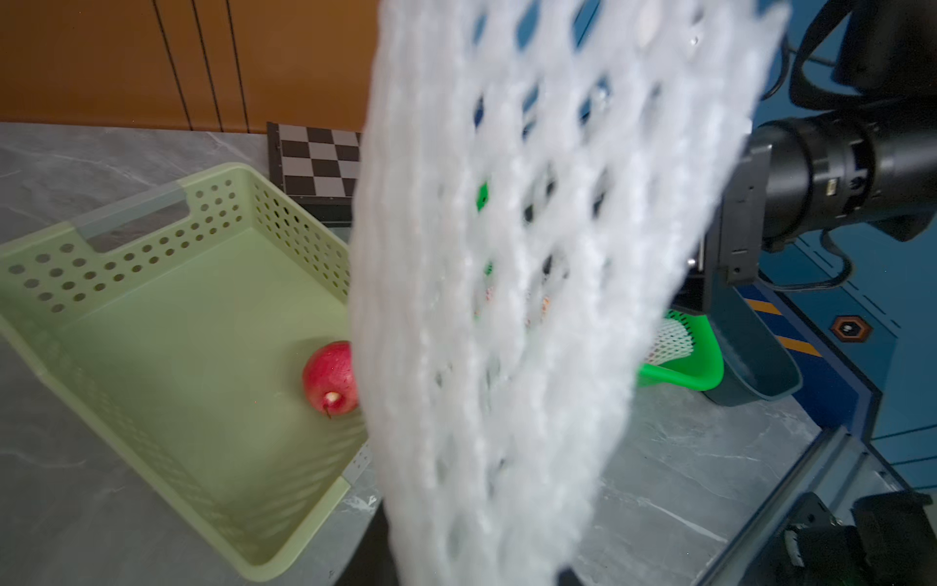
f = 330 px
With a reach of 20 cm from the fingertips, would the gripper be unable to touch the green basket at pixel (171, 332) without moving the arm? Answer yes or no.
Yes
If the robot picked up the small red apple, would it need to carry it left or right to reach the green basket at pixel (171, 332)?
left
